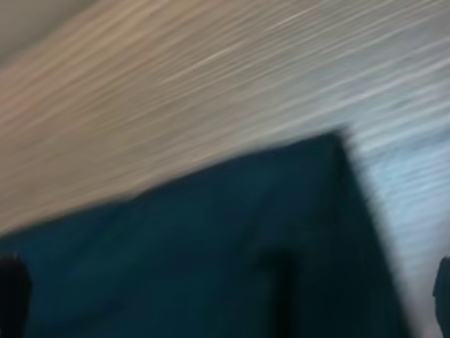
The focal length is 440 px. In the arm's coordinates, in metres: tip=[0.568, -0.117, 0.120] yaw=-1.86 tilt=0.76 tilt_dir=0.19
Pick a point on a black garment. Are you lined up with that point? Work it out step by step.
Black garment: at (228, 267)
Going straight down, the gripper lands at: (339, 245)
Gap right in the image ≈ -0.060 m
Gap up in the image ≈ -0.013 m
Image right, in the arm's axes = (cos(yaw), sin(yaw)) = (cos(-1.86), sin(-1.86)) = (-0.285, -0.958)
Image up, in the arm's axes = (-sin(yaw), cos(yaw)) = (0.958, -0.285)
Move = gap right * image right + gap up * image up = -0.060 * (-0.285, -0.958) + (-0.013) * (0.958, -0.285) = (0.005, 0.061) m
New position = tip + move = (0.568, -0.117) + (0.005, 0.061) = (0.573, -0.056) m
Length of the move = sqrt(0.005^2 + 0.061^2) = 0.061 m
Lined up (within 0.02 m)? 0.061 >= 0.02, so no
